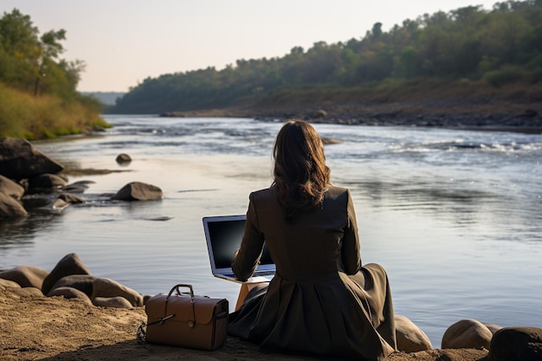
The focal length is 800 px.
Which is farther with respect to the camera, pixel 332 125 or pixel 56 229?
pixel 332 125

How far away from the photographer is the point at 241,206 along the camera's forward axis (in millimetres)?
13758

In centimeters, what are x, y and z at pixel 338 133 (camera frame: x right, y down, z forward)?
(388, -267, 4588)

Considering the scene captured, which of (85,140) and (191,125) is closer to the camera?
(85,140)

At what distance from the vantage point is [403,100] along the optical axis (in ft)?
247

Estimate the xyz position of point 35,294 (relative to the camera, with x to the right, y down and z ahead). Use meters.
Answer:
(-1.93, 0.93, 6.57)

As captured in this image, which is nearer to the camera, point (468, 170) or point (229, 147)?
point (468, 170)

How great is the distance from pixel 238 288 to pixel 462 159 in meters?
19.3

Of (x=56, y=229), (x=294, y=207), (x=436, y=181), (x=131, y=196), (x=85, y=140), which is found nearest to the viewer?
(x=294, y=207)

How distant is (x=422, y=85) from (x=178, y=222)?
69115mm

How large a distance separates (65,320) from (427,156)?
23010 mm

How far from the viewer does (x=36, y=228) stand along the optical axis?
1161cm

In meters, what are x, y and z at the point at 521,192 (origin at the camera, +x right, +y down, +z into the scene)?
(5.10, 0.25, 16.34)

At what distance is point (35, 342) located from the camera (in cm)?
470

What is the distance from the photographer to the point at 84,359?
4285 millimetres

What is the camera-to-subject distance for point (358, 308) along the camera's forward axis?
162 inches

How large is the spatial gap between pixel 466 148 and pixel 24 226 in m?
21.9

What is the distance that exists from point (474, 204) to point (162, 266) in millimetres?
7284

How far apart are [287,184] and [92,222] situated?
338 inches

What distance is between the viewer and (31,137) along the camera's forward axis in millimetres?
37875

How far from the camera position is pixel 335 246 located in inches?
162

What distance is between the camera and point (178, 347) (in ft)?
14.5

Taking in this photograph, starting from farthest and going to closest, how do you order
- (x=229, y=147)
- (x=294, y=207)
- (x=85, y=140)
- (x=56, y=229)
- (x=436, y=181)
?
(x=85, y=140)
(x=229, y=147)
(x=436, y=181)
(x=56, y=229)
(x=294, y=207)
